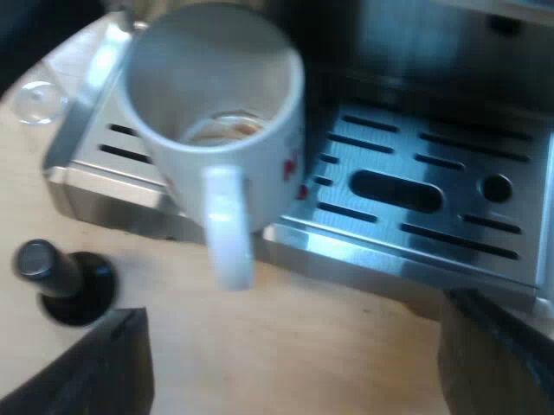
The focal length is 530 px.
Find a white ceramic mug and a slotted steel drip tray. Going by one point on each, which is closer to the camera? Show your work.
White ceramic mug: pixel (214, 65), depth ≈ 27.7 cm
Slotted steel drip tray: pixel (434, 202), depth ≈ 31.4 cm
Depths: 27.7 < 31.4
Closer to the camera: white ceramic mug
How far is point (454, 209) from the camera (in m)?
0.309
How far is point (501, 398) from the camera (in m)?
0.085
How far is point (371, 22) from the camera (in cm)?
30.2
